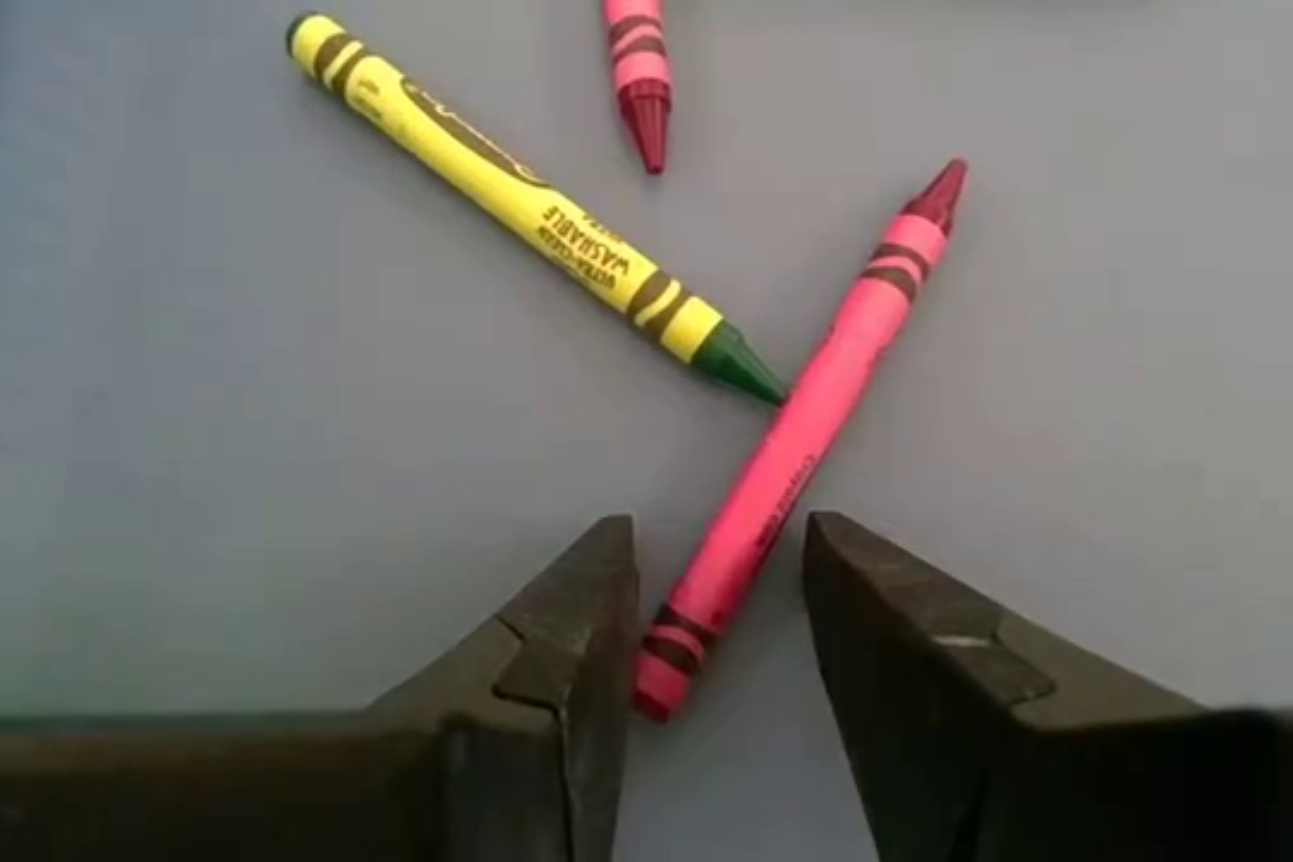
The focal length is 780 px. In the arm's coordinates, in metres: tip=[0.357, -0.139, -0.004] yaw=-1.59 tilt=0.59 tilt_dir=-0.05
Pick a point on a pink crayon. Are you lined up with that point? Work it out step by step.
Pink crayon: at (803, 456)
Where the gripper would land: (719, 561)
Offset right in the picture ≈ 0.011 m
Offset up in the picture ≈ 0.014 m
Picture right, in the arm's axes = (cos(yaw), sin(yaw)) = (cos(-1.59), sin(-1.59)) = (-0.019, -1.000)
Picture up, in the arm's axes = (-sin(yaw), cos(yaw)) = (1.000, -0.019)
Move = offset right * picture right + offset up * picture up = 0.011 * (-0.019, -1.000) + 0.014 * (1.000, -0.019) = (0.014, -0.011) m
New position = tip + move = (0.357, -0.139) + (0.014, -0.011) = (0.371, -0.150) m
Length of the move = sqrt(0.014^2 + (-0.011)^2) = 0.018 m
Lined up (within 0.02 m)? 0.018 < 0.02, so yes
